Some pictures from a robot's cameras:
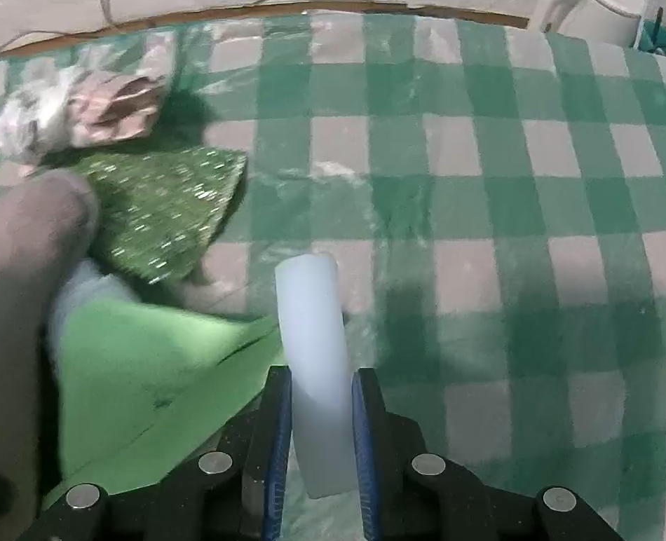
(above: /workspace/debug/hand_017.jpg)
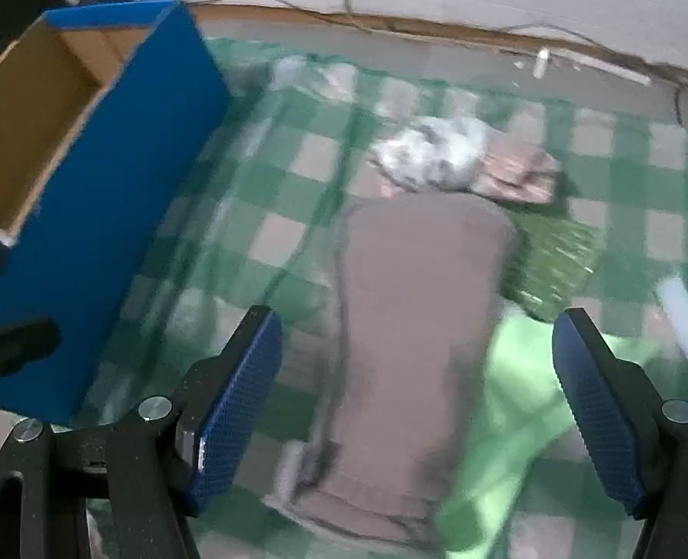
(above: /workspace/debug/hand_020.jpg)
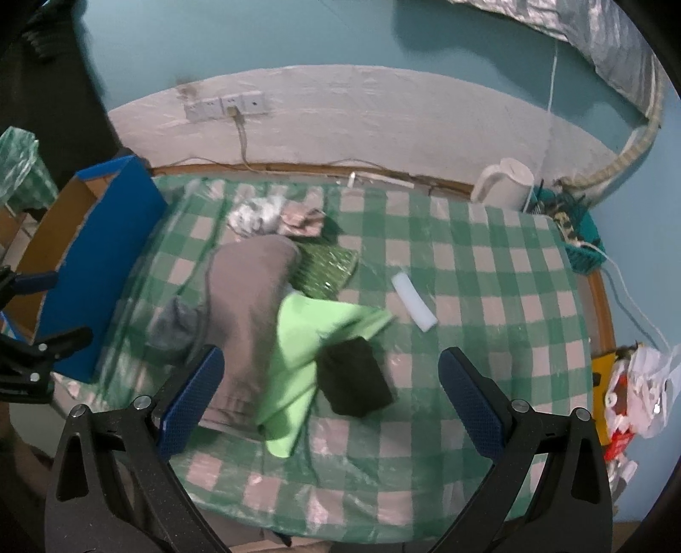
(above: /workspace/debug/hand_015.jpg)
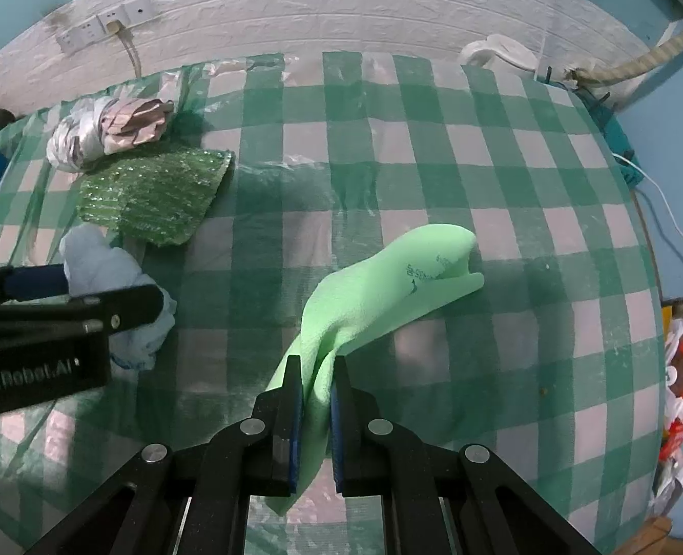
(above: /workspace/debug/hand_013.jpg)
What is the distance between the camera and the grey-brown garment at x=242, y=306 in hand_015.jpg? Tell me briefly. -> Around 214 mm.
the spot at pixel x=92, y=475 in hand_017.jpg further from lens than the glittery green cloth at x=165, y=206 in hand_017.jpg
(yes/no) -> No.
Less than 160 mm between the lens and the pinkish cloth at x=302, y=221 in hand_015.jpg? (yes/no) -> No.
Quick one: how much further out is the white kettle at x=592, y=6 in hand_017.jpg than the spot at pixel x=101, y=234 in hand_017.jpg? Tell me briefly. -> Approximately 260 mm.
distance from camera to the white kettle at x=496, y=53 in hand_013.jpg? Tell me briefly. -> The camera is 436 mm from the white kettle at x=496, y=53 in hand_013.jpg.
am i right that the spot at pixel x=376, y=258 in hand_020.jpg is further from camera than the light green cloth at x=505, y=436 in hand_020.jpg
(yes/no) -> Yes.
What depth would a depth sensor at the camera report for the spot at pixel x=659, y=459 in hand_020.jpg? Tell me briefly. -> Its depth is about 63 mm.
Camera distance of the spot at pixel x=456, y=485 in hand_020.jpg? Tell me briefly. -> Looks like 230 mm.
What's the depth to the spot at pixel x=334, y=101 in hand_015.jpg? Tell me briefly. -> I'd say 670 mm.
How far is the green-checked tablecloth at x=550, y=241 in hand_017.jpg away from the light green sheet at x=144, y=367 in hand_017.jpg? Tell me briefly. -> It's about 191 mm.
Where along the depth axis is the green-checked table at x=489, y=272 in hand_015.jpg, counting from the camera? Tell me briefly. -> Maybe 285 mm.
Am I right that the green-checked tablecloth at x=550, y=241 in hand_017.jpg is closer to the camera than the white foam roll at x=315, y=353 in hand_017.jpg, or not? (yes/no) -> No.
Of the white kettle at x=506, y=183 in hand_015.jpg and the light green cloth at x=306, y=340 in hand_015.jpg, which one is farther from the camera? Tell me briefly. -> the white kettle
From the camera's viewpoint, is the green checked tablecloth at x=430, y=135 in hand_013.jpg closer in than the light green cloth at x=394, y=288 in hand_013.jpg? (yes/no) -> No.
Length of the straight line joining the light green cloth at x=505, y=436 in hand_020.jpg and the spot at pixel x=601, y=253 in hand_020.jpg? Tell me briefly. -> 137 mm
